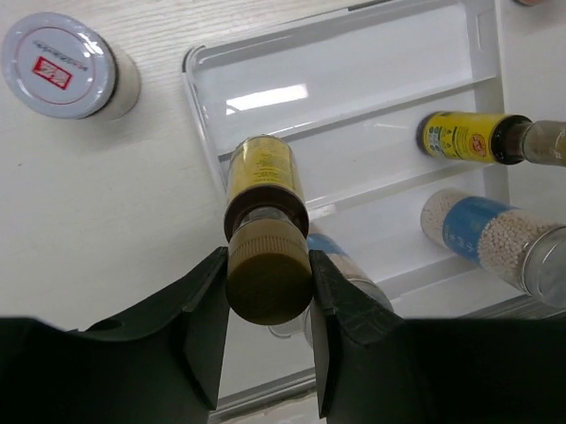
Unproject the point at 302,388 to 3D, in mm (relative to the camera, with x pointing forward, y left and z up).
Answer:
(427, -22, -204)

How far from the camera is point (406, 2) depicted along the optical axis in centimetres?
31.8

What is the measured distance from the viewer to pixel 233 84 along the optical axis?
12.90 inches

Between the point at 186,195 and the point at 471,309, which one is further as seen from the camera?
the point at 471,309

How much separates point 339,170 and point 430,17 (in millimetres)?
163

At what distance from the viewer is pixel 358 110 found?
13.83 inches

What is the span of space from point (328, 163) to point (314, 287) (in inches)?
9.99

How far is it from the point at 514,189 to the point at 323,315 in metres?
0.399

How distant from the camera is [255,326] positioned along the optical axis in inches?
15.62

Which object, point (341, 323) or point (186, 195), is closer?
point (341, 323)

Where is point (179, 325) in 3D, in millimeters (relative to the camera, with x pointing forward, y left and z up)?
(79, 22, -24)

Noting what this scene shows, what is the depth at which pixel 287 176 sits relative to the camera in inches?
6.72

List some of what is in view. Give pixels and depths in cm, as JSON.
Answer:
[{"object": "blue-labelled cylinder", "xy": [497, 234], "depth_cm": 29.0}, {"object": "dark yellow-labelled bottle", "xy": [263, 183], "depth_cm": 15.2}]

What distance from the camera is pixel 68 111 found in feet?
0.770

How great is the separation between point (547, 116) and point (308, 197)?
0.892ft

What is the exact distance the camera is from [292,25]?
28.9 cm

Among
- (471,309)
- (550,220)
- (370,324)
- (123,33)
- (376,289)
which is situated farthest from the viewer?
(471,309)

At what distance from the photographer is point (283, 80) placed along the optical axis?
0.334 metres
